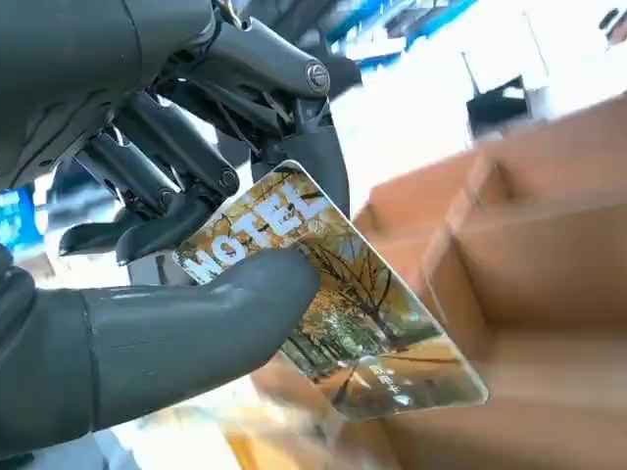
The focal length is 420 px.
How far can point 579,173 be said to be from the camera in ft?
0.629

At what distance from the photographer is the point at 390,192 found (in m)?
0.283

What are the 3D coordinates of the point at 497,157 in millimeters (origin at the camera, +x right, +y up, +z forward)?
(93, 40, 217)

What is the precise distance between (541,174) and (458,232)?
5.4 centimetres

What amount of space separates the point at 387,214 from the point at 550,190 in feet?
0.344

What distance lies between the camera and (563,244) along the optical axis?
6.45 inches

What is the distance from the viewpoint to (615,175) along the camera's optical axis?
18.2cm

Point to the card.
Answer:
[336, 295]

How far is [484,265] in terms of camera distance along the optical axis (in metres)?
0.186

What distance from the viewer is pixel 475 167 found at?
0.227m

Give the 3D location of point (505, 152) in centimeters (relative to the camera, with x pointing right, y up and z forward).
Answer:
(9.6, 4.1, 21.4)

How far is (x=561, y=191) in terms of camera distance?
0.200 m

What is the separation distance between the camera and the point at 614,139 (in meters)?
0.177
